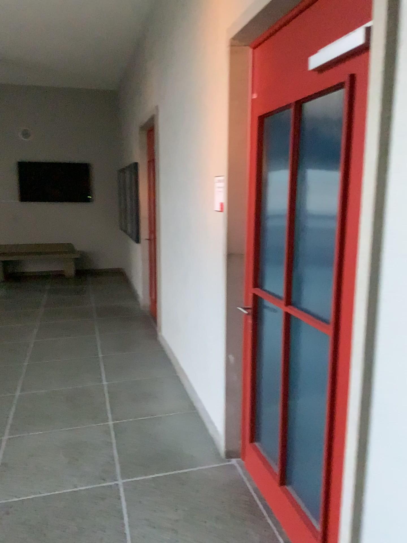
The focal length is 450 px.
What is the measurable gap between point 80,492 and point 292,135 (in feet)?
6.98

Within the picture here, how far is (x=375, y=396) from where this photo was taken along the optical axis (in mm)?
1334

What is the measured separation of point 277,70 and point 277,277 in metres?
1.08

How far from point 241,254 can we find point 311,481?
1267mm

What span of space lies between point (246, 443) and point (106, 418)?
1.08m

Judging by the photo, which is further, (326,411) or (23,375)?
(23,375)

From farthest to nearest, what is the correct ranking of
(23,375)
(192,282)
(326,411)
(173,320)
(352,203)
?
(173,320) → (23,375) → (192,282) → (326,411) → (352,203)

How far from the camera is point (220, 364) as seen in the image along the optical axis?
294cm

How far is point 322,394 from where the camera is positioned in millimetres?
1870

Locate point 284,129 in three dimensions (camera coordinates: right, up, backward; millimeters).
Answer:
(436, 729, -2410)

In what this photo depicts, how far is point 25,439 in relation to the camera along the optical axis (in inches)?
116

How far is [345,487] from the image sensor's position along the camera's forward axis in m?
1.48

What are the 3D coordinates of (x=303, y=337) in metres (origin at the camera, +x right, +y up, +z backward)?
(0.44, -0.31, -1.96)

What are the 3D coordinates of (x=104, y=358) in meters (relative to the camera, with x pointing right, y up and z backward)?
(-0.95, -0.90, -4.33)

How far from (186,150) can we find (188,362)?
1746 millimetres

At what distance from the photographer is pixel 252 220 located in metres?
2.44

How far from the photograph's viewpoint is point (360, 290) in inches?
55.7

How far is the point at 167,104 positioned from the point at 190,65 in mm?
981

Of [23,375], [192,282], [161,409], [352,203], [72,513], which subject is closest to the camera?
[352,203]

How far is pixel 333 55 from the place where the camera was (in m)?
1.58

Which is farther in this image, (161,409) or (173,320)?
(173,320)

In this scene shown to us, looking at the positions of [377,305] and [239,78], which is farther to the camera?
[239,78]

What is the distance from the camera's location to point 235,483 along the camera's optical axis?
2508 millimetres
